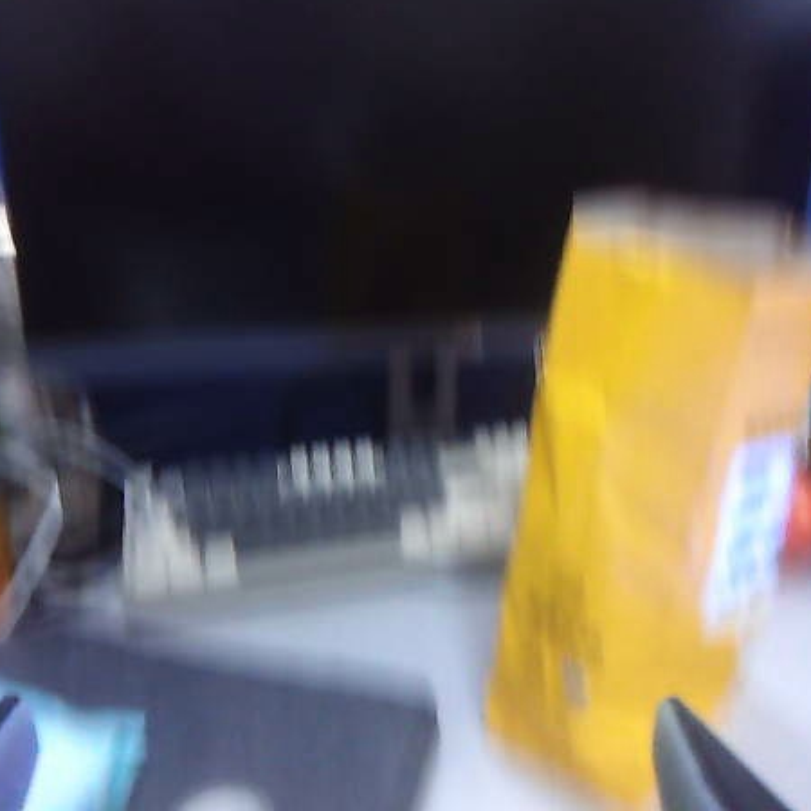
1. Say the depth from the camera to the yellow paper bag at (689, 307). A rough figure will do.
Around 0.33 m.
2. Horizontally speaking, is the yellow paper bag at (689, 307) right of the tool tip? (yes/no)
Yes
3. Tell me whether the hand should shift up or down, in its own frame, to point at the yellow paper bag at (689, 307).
Down.
